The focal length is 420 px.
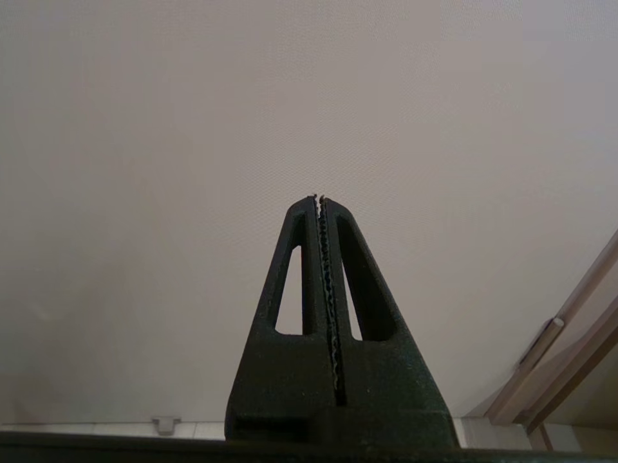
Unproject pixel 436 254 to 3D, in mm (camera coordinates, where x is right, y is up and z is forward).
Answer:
(129, -24, 434)

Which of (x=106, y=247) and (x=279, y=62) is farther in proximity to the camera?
(x=106, y=247)

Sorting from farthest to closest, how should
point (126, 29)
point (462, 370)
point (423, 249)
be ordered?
point (462, 370)
point (423, 249)
point (126, 29)

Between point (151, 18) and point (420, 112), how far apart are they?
0.683 feet

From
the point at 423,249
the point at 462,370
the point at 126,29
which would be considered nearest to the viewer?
the point at 126,29

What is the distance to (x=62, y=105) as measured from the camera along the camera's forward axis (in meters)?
0.32

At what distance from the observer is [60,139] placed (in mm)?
345

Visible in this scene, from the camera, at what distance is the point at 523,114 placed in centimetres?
32.7

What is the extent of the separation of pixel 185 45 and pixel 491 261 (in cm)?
35.2

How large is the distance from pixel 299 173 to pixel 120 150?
158 mm

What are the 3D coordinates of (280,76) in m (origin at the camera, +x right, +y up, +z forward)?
(-0.022, 0.115, 0.308)

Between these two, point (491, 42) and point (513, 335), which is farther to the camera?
point (513, 335)

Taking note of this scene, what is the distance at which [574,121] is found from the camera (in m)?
0.33

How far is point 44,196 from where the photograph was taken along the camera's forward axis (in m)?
0.39

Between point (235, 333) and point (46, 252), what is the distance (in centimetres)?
25.2

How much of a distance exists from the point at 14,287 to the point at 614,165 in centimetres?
64.1

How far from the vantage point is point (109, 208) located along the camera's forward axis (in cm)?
39.9

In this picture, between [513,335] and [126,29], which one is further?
[513,335]

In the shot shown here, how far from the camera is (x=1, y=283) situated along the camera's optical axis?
48.5cm

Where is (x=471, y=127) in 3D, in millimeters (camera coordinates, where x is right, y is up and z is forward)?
(126, 82, 335)

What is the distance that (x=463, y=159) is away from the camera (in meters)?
0.35

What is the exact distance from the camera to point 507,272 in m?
0.45

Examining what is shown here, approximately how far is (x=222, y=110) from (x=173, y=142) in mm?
55
